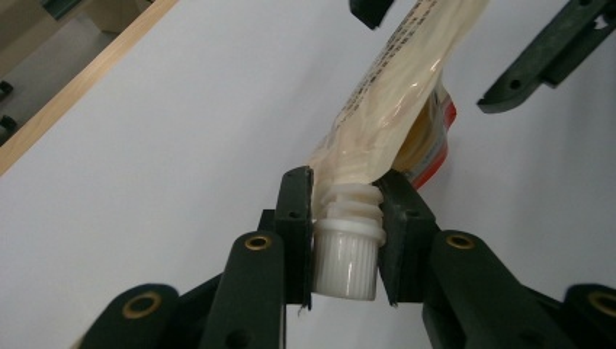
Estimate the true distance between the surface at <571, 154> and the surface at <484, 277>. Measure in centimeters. 19 cm
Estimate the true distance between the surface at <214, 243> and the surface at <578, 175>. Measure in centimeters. 23 cm
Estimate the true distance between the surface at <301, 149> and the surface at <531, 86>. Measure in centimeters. 16 cm
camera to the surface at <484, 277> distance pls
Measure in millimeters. 60 mm
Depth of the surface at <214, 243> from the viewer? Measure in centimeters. 22 cm
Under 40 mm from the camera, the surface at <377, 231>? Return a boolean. false
